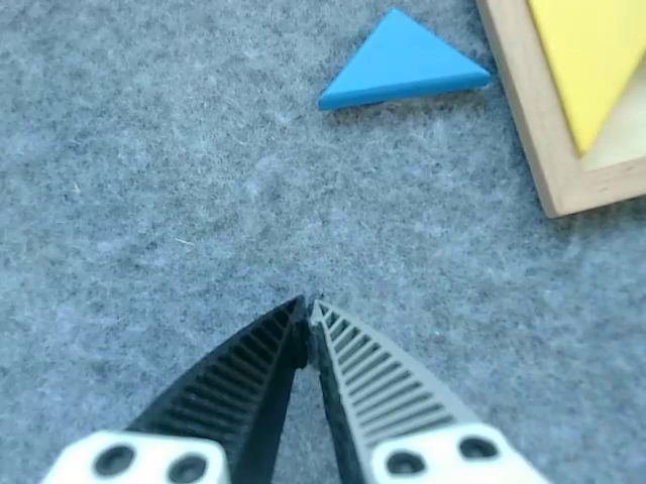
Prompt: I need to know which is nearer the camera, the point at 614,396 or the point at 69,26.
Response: The point at 614,396 sits closer.

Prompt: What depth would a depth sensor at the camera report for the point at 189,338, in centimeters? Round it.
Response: Its depth is about 14cm.

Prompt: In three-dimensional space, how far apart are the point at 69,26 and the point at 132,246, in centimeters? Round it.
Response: Best guess: 8cm.

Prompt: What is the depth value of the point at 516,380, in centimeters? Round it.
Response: Roughly 12cm.

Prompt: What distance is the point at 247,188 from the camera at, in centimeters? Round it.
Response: 14cm.

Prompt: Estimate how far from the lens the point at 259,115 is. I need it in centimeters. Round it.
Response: Roughly 14cm.

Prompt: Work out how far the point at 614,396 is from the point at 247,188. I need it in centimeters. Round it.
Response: My estimate is 12cm.

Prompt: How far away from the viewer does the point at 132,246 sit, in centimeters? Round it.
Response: 14cm.

